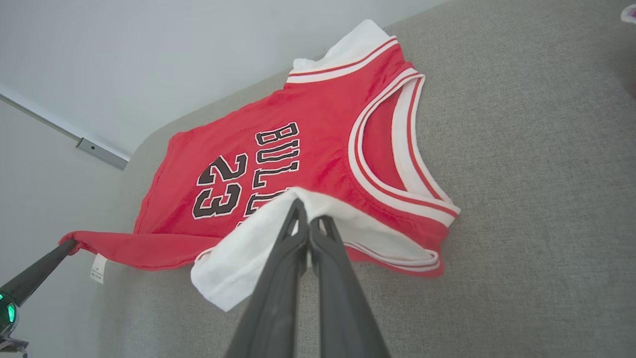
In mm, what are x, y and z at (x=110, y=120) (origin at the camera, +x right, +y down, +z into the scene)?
(-700, -198, 793)

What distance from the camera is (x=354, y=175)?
215 millimetres

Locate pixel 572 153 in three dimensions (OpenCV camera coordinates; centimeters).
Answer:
(17.1, -1.7, 15.4)

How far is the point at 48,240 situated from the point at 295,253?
1.099 meters

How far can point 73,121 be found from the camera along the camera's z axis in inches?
31.82

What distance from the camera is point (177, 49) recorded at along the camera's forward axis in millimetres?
548

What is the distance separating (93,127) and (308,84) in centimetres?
94.4

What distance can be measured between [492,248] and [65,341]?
632 millimetres

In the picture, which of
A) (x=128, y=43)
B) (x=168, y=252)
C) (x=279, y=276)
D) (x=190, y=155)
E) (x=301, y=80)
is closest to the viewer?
(x=279, y=276)

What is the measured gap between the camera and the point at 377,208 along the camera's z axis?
195 mm

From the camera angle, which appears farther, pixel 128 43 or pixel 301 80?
pixel 128 43

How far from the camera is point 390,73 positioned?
0.253 m

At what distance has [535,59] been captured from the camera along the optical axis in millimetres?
194

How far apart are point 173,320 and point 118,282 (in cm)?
15.3

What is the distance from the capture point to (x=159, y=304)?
0.279 m

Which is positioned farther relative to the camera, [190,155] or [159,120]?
[159,120]

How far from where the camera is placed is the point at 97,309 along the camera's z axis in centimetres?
35.0
